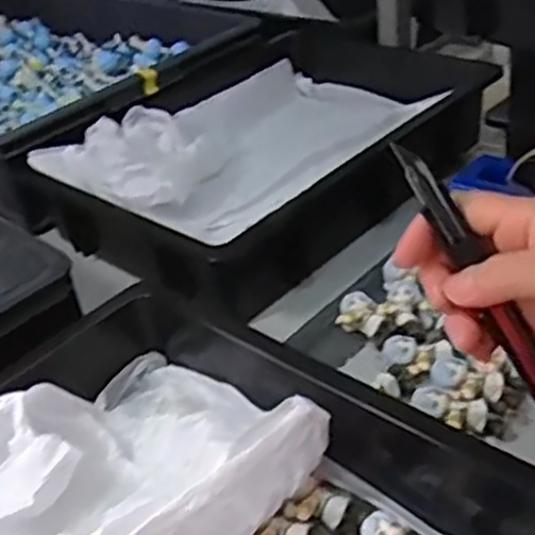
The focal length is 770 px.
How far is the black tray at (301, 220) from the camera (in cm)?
81.9
